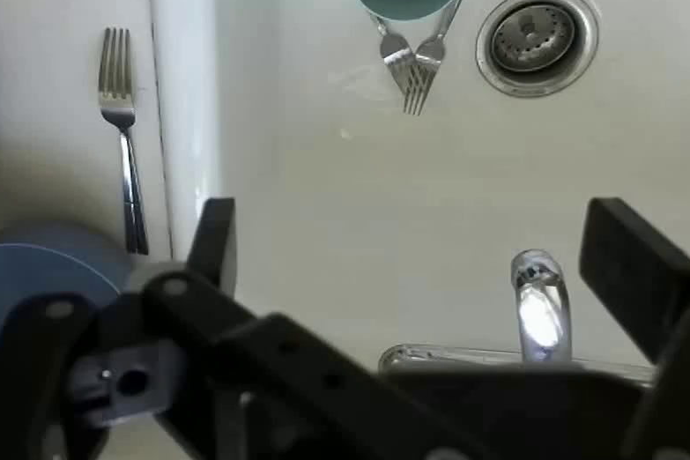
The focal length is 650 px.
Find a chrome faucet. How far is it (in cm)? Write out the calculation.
Location: (542, 309)
Edges: (517, 310), (568, 304)
Size in the image = √((568 - 517)² + (310 - 304)²) = 51 px
Actual size ≈ 2.6 cm
Distance from the camera = focal length × actual size / size in the image = 650 × 2.6 / 51 = 33.1 cm
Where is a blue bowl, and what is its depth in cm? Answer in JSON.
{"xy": [3, 276], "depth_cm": 56.2}
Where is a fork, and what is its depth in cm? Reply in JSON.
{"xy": [122, 124], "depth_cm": 49.3}
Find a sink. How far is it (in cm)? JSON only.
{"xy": [320, 177], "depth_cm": 68.3}
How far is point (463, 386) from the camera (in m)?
0.09
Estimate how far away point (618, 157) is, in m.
0.67
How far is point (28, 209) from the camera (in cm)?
55.1
